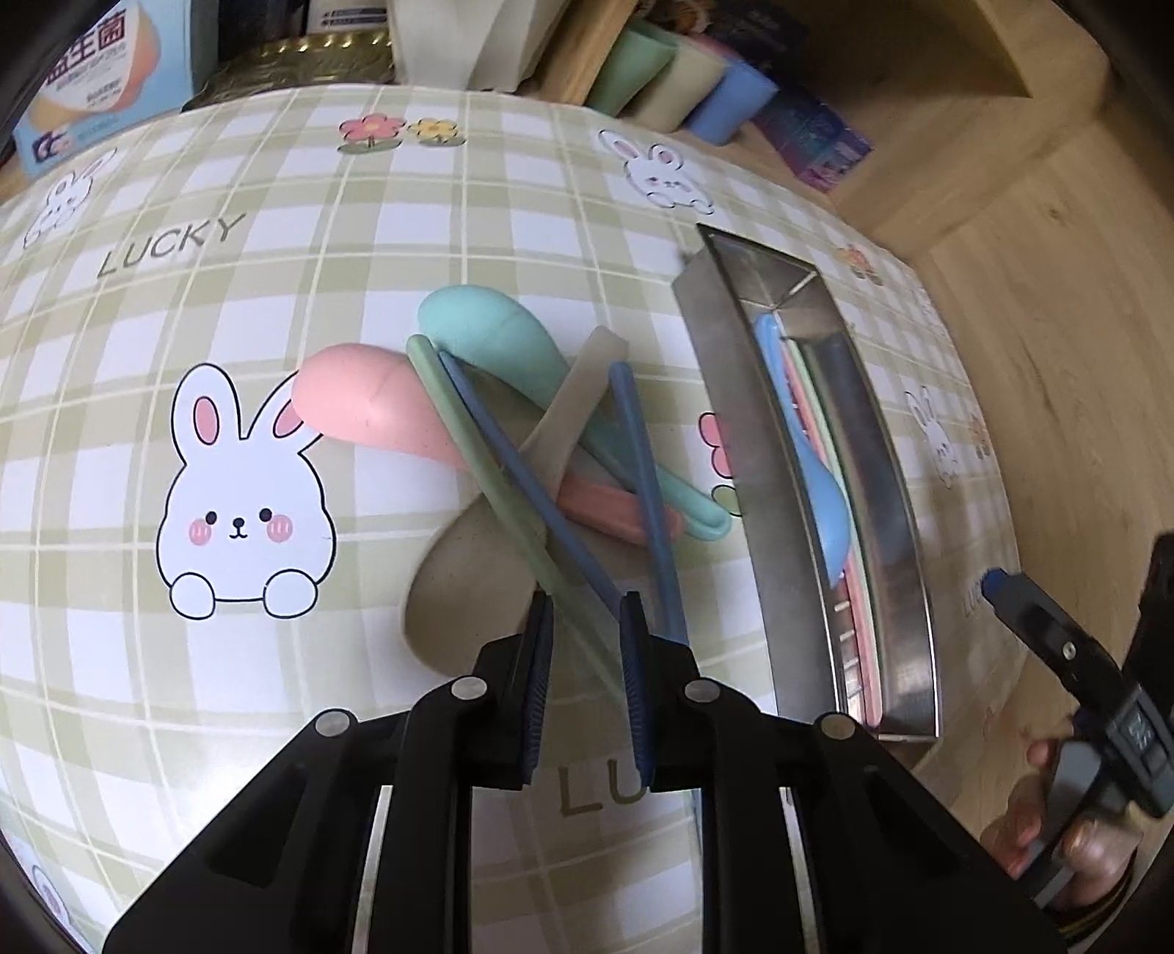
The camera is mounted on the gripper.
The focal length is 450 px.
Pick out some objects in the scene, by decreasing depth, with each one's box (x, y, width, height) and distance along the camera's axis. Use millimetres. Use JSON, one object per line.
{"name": "metal rectangular tray", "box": [673, 225, 268, 523], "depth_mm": 225}
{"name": "blue spoon", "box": [754, 313, 97, 272], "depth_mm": 185}
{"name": "blue chopstick", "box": [609, 362, 79, 283], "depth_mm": 162}
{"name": "teal spoon", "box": [418, 285, 314, 256], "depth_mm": 152}
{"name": "blue chopstick", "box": [439, 352, 182, 268], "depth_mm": 140}
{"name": "green chopstick", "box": [406, 335, 219, 366], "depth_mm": 133}
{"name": "pink spoon", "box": [292, 343, 392, 203], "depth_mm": 129}
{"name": "beige spoon", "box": [402, 327, 226, 348], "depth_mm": 128}

